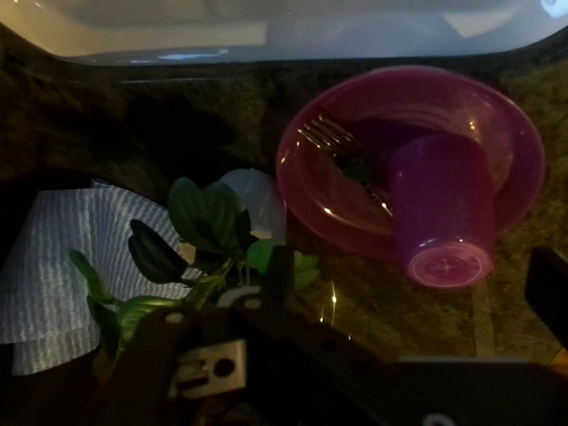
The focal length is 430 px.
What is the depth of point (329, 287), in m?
0.469
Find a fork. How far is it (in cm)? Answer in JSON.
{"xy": [322, 132], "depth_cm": 29.3}
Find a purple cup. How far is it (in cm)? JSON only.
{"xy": [438, 167], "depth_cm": 27.7}
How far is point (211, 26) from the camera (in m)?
0.289
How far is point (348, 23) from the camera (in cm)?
27.8
